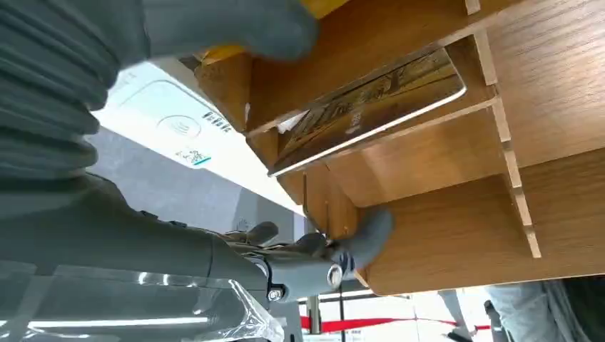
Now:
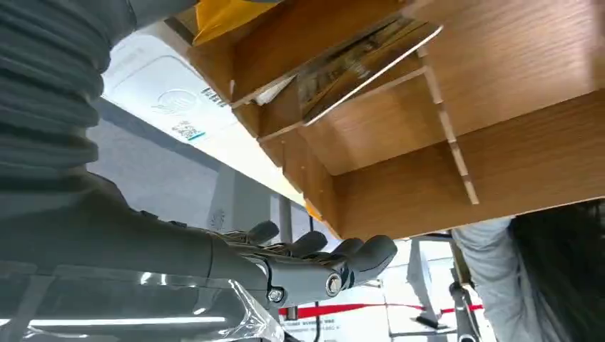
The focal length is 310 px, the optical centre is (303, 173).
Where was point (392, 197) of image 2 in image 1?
[430, 240]
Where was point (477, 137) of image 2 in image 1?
[540, 170]
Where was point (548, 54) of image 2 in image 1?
out of view
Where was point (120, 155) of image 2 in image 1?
[149, 163]
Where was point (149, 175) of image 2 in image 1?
[177, 183]
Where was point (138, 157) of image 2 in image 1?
[167, 165]
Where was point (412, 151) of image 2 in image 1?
[455, 184]
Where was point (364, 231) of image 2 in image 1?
[395, 281]
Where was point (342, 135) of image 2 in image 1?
[369, 165]
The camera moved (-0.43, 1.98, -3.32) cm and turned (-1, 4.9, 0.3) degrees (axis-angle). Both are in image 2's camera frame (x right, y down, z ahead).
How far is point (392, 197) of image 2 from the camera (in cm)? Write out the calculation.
In image 1: (430, 240)
Lens distortion: small
With the camera's turn undone = (430, 240) rotated by (1, -4.9, -0.3) degrees = (400, 232)
Parallax in y = 232 - 197 = 35 px
Pixels from centre = 232 - 173 = 59 px
Depth = (focal length * move down - pixels from centre * move ahead) / parallax = (310 * 1.98 - 59 * (-3.32)) / 35 = (613.8 - (-195.88)) / 35 = 809.68 / 35 = 23.1 cm
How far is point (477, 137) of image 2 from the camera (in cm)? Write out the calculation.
In image 1: (540, 170)
Lens distortion: small
With the camera's turn undone = (540, 170) rotated by (1, -4.9, -0.3) degrees = (501, 164)
Parallax in y = 164 - 137 = 27 px
Pixels from centre = 164 - 173 = -9 px
Depth = (focal length * move down - pixels from centre * move ahead) / parallax = (310 * 1.98 - (-9) * (-3.32)) / 27 = (613.8 - 29.88) / 27 = 583.92 / 27 = 21.6 cm
